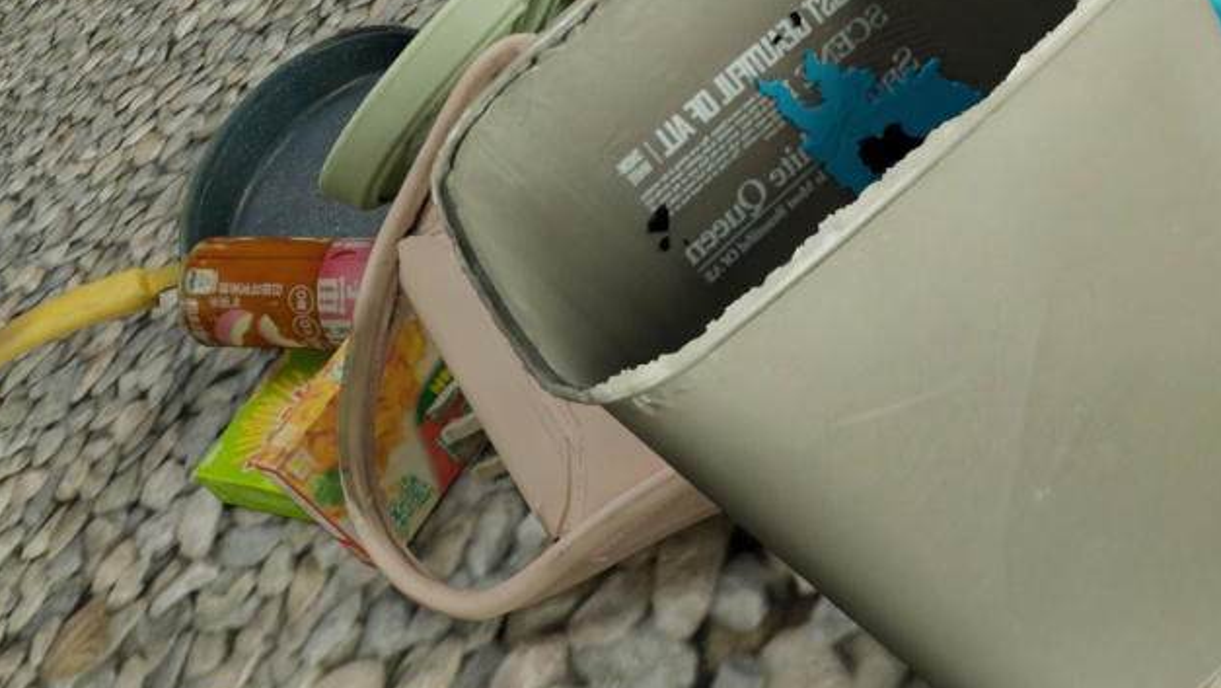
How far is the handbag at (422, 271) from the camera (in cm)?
71.4
